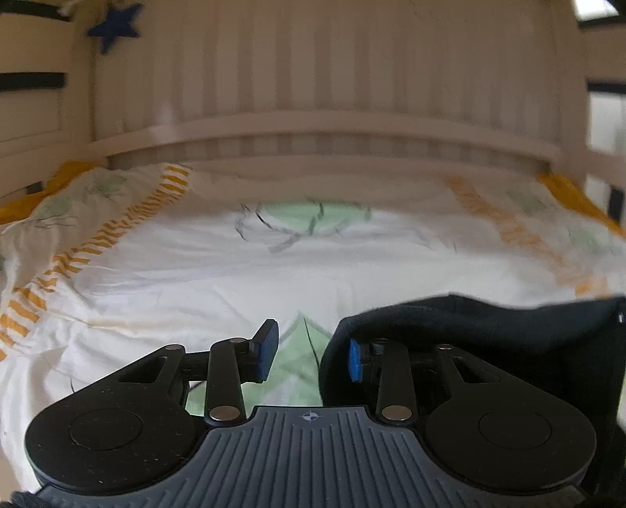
**Next, the distance between the point at column 556, row 270 and the point at column 211, row 258. (in cm)**
~55.2 centimetres

**Of the point at column 521, row 237 and the point at column 556, row 270, which lies nearer to the camera?**
the point at column 556, row 270

**Distance from camera: which is greater, the point at column 211, row 258 or the point at column 126, row 337?**
the point at column 211, row 258

**Tell me the distance between the camera and the point at column 452, row 259. (in cm)**
~36.3 centimetres

